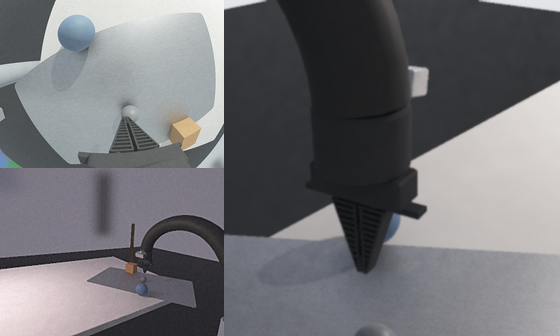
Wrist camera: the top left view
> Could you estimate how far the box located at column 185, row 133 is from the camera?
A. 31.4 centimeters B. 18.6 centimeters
B
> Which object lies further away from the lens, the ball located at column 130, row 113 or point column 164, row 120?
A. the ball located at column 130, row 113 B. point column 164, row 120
B
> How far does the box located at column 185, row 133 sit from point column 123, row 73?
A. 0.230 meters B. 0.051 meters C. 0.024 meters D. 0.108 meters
A
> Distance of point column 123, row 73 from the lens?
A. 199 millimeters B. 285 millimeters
A
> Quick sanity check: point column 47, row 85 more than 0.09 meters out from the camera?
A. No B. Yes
B
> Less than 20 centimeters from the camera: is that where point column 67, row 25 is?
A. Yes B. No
A
